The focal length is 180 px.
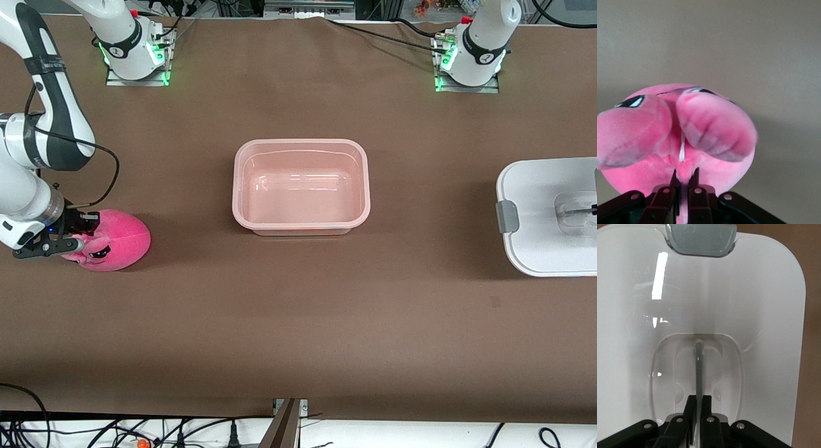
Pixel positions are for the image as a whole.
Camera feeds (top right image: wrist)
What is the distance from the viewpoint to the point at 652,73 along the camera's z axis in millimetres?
266

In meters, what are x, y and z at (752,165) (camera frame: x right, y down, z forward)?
(0.072, 0.089, 0.302)

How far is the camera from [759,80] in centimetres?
28.0

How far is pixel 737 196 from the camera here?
0.112 meters

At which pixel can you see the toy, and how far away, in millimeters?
(666, 135), 127 millimeters

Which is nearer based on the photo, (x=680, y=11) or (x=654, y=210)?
(x=654, y=210)

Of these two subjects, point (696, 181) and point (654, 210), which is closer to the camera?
point (654, 210)

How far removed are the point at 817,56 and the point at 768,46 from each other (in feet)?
0.254

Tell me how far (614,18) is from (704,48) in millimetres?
136

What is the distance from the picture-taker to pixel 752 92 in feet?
0.925

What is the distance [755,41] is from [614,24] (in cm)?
20.6

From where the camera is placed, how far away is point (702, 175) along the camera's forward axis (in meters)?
0.155

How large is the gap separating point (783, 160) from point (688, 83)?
0.659ft

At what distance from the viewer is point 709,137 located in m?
0.114

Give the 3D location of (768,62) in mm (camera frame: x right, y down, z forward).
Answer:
(89, -74, 276)

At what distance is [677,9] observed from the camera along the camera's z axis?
254 mm

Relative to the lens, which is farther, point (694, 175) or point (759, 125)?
point (759, 125)

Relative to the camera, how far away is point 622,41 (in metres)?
0.256
